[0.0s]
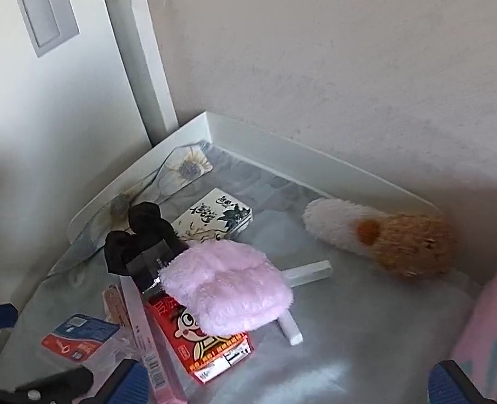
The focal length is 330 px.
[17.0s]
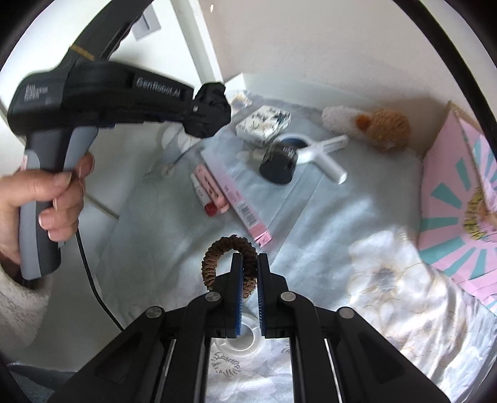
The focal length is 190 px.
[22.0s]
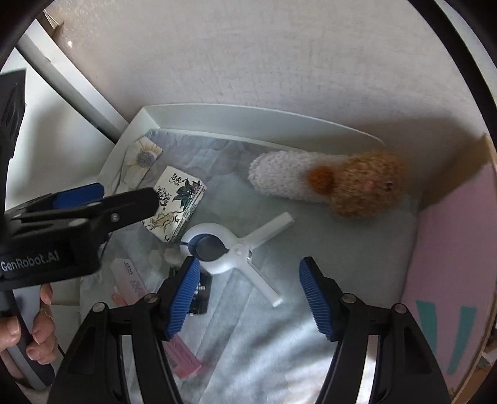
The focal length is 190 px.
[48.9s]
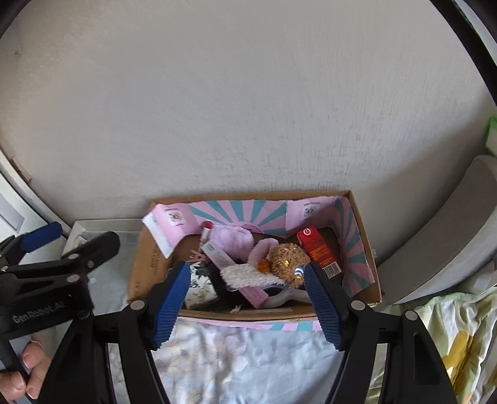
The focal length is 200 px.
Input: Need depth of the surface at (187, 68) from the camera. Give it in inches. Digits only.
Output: 6.9
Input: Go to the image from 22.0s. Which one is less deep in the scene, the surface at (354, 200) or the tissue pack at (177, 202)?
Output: surface at (354, 200)
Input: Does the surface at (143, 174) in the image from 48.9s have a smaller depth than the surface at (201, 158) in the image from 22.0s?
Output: nope
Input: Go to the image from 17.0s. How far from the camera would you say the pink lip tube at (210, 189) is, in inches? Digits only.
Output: 7.6
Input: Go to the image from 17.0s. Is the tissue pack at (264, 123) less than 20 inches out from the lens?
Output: yep
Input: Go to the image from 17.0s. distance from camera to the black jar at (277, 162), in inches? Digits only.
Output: 6.9
